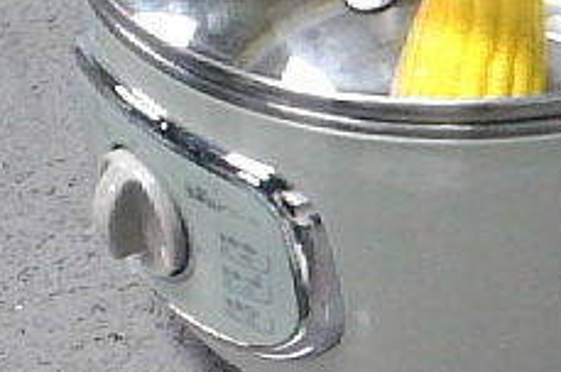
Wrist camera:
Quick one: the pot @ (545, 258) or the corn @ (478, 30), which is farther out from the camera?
The corn

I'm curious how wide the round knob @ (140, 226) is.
3.5 cm

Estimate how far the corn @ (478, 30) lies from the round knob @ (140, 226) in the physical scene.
13.0 cm

